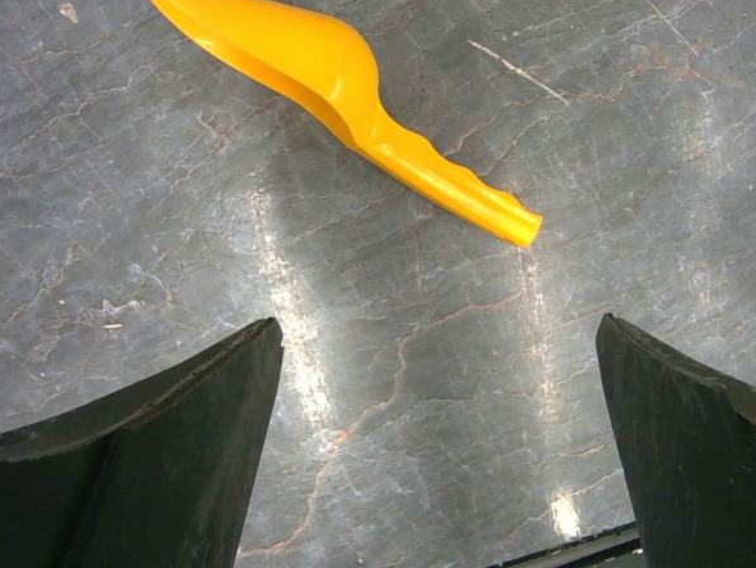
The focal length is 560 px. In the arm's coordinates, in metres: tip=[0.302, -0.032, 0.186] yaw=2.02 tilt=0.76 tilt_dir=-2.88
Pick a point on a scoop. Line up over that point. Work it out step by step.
Scoop: at (295, 48)
Going straight down, the gripper lands at: (388, 252)
Gap right in the picture ~ -0.044 m
Gap up in the picture ~ 0.098 m
Picture right, in the arm's axes = (cos(yaw), sin(yaw)) = (cos(2.02), sin(2.02)) = (-0.434, 0.901)
Picture up, in the arm's axes = (-sin(yaw), cos(yaw)) = (-0.901, -0.434)
Move = gap right * picture right + gap up * picture up = -0.044 * (-0.434, 0.901) + 0.098 * (-0.901, -0.434) = (-0.069, -0.082) m
Goal = tip + move = (0.302, -0.032) + (-0.069, -0.082) = (0.233, -0.114) m
Distance to move = sqrt((-0.069)**2 + (-0.082)**2) = 0.107 m
Lined up before the move (within 0.02 m)? 0.107 >= 0.02, so no
